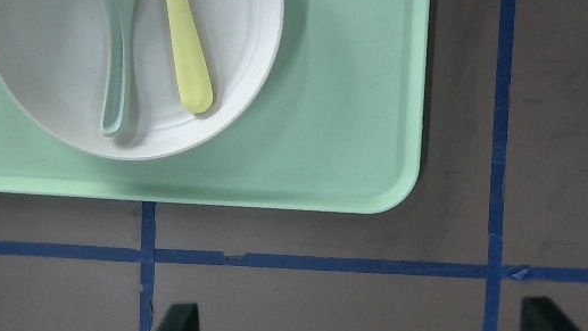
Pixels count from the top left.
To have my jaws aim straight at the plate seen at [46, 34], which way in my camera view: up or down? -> Up
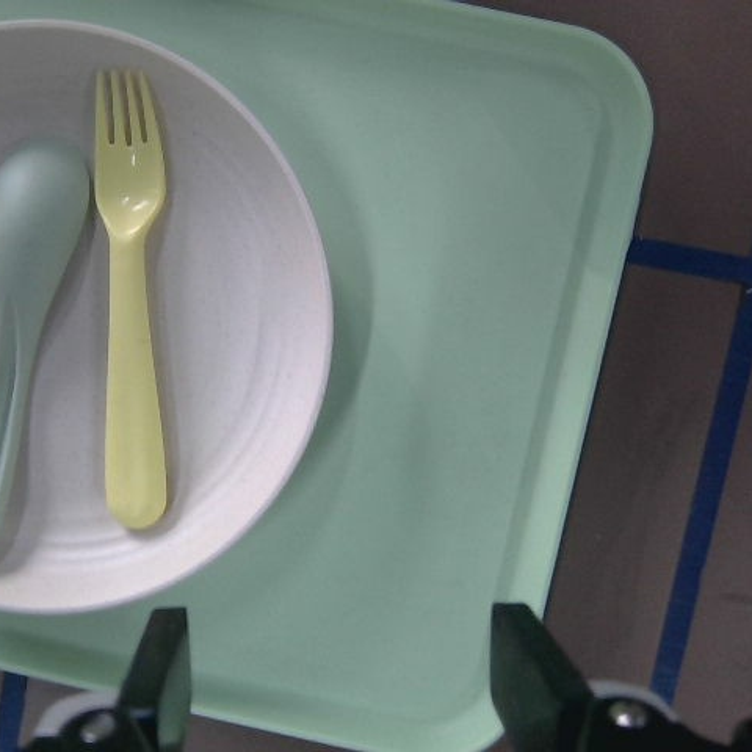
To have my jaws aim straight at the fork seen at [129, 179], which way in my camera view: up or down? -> Up
